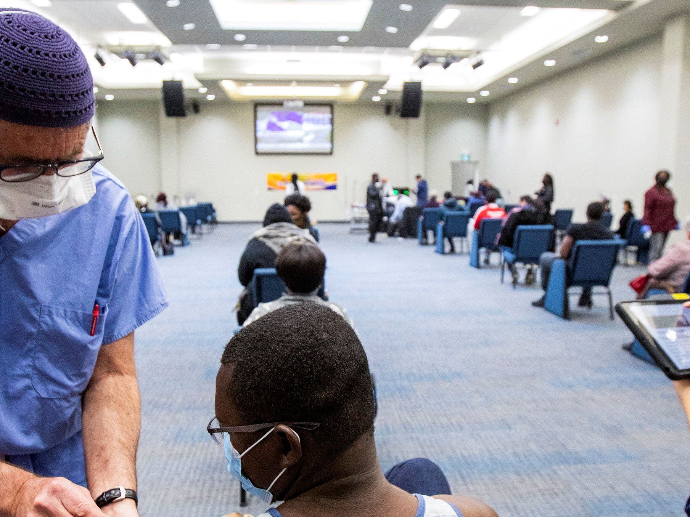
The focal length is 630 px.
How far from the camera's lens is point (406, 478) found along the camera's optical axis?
130 centimetres

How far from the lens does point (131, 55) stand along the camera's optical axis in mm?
12618

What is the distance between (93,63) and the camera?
15410 millimetres

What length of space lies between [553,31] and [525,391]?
1016 centimetres

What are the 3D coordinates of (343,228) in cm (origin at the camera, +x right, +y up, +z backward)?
(-2, 86, -1838)

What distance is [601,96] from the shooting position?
12.8 metres

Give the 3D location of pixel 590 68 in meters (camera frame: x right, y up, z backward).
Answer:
(5.18, 3.98, -13.20)

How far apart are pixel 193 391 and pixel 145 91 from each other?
14819mm

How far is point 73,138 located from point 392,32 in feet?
36.3

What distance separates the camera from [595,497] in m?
2.73

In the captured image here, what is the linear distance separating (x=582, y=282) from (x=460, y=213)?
5.44 m

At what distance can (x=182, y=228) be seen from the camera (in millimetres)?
12772

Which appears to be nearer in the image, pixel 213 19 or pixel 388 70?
pixel 213 19

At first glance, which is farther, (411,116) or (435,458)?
(411,116)

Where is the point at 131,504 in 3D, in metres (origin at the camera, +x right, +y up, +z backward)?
(-0.35, -0.40, -1.01)

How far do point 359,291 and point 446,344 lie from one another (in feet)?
8.55

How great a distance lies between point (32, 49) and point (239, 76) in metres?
15.5

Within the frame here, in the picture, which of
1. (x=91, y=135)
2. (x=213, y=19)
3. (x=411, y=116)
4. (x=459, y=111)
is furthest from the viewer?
(x=459, y=111)

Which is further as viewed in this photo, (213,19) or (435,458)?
(213,19)

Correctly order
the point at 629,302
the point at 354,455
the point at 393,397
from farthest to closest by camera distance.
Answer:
the point at 393,397 > the point at 629,302 > the point at 354,455

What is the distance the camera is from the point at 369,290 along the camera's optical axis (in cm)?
789

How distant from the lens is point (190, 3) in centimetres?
930

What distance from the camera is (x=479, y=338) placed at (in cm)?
550
